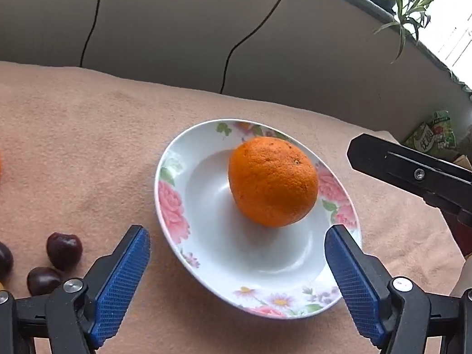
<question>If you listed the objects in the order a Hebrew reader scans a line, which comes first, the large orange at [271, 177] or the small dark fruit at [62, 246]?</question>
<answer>the large orange</answer>
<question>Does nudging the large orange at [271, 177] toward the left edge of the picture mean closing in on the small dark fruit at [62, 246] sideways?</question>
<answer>yes</answer>
